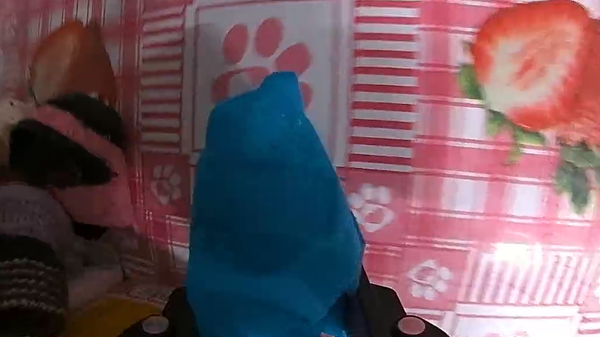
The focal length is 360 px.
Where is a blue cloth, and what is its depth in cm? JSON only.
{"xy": [275, 210], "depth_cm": 8.6}
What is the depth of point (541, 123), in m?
0.10
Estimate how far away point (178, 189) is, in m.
0.17
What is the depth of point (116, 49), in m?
0.17
